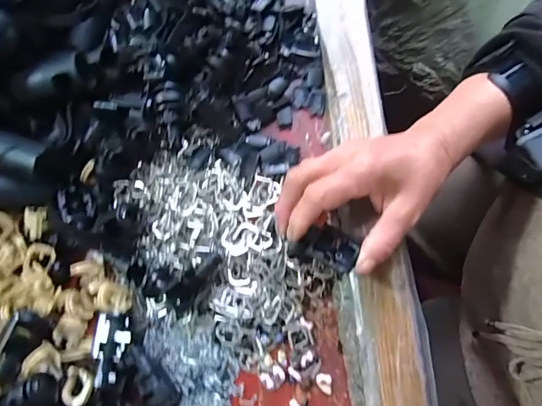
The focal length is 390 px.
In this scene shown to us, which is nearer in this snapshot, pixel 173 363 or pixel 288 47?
pixel 173 363

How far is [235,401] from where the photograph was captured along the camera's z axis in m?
0.303

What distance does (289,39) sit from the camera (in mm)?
349

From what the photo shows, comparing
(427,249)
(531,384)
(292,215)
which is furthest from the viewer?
(427,249)

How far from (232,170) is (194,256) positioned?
0.079m

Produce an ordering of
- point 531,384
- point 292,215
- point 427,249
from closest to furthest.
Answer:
point 292,215, point 531,384, point 427,249

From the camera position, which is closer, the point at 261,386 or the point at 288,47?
the point at 261,386

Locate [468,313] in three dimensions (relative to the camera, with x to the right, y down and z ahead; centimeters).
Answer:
(19.6, 10.9, 38.9)

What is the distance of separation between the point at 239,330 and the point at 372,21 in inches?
17.04

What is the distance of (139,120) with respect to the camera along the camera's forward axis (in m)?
0.342

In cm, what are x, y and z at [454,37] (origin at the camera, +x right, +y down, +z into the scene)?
(21.8, -19.7, 46.7)

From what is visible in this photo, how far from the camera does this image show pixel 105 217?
0.338 m

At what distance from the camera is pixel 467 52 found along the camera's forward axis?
461 mm

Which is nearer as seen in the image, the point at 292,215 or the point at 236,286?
the point at 292,215

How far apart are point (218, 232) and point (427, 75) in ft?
1.133

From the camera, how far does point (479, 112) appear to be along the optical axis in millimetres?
270

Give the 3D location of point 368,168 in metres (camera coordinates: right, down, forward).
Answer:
(0.062, -0.022, 0.248)

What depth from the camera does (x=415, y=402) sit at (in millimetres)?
273

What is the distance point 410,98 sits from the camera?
524 millimetres

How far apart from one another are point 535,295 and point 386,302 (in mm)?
110

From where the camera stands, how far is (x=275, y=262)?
314 millimetres

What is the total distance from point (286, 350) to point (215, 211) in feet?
0.411
